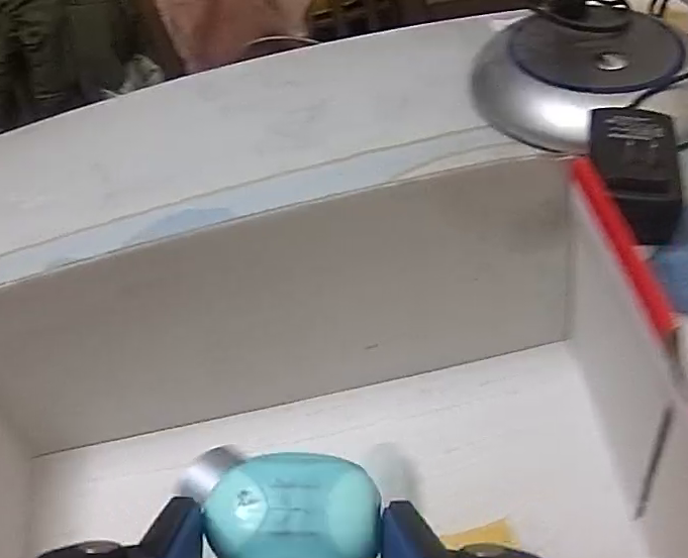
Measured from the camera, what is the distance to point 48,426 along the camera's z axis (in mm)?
340

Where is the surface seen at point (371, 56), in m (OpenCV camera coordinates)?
(0.023, -0.179, 0.588)

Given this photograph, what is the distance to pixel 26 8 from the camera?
1.128 metres

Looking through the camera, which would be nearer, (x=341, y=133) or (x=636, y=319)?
(x=636, y=319)

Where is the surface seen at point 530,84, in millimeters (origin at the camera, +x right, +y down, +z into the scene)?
(121, -127, 468)

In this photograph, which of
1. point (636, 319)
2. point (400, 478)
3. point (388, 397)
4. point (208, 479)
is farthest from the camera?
point (388, 397)

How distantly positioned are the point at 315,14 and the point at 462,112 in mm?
724

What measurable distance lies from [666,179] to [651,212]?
0.065ft

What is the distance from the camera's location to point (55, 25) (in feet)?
3.723

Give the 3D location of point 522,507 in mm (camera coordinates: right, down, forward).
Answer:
(75, 93, 295)

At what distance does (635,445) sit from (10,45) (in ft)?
4.070

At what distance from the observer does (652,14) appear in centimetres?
50.9

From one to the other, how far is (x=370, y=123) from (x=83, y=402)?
11.18 inches

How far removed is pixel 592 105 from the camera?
0.441 meters

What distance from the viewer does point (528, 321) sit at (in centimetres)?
33.8

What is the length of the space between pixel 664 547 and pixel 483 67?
35.8cm

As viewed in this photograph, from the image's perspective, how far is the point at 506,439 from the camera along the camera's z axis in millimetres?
319

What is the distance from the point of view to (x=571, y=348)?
344 mm

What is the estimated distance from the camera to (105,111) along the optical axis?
60.6 cm

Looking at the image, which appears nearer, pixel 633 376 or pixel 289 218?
pixel 633 376

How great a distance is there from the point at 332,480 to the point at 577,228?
190mm

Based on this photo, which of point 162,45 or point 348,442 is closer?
point 348,442

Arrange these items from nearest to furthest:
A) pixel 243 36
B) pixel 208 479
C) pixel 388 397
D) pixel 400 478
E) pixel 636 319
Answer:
pixel 636 319 → pixel 208 479 → pixel 400 478 → pixel 388 397 → pixel 243 36
